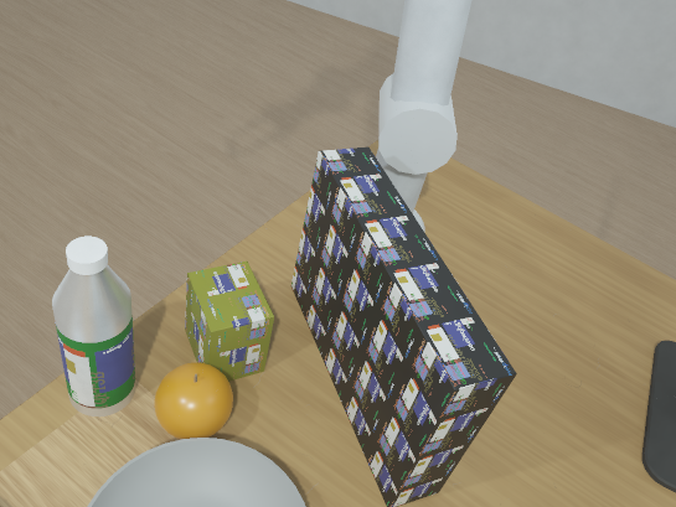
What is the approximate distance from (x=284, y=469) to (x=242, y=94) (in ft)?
7.046

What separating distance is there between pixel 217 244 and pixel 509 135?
1.423 m

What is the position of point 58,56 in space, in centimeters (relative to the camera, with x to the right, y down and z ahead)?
(-108.3, -76.6, 251.5)

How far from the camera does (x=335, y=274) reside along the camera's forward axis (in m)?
0.646

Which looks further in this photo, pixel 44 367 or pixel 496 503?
pixel 44 367

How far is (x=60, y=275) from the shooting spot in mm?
1773

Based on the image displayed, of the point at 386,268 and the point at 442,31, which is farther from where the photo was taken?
the point at 442,31

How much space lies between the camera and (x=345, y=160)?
63.8 centimetres

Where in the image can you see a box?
(393, 329)

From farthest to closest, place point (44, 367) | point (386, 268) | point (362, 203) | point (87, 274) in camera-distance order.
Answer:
point (44, 367), point (362, 203), point (386, 268), point (87, 274)

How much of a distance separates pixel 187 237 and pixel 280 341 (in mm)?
1308

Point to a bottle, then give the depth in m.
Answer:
(94, 331), 0.531 m

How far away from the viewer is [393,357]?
55.1 cm

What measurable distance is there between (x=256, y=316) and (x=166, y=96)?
2.040m

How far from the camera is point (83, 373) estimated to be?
57.1cm

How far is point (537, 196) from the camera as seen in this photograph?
2.459 meters

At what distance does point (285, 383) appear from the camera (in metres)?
0.686

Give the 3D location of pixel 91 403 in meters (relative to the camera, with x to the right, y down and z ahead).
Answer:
(-0.229, 0.139, 0.604)

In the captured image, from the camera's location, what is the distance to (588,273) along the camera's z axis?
0.905 meters
